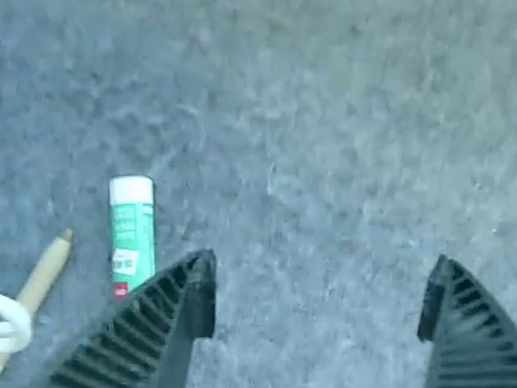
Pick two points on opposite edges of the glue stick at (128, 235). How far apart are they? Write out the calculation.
True size ≈ 1.9 cm
Opposite edges: (111, 235), (154, 235)
Size in pixels = 154 - 111 = 43 px
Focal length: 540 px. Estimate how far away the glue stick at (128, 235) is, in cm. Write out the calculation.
Depth = focal length × true size / size in pixels = 540 × 1.9 / 43 = 23.9 cm
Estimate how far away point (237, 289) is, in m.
0.256
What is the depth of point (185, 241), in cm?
26.2
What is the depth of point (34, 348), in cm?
25.5
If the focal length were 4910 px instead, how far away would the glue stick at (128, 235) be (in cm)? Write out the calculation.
Depth = focal length × true size / size in pixels = 4910 × 1.9 / 43 = 217.0 cm
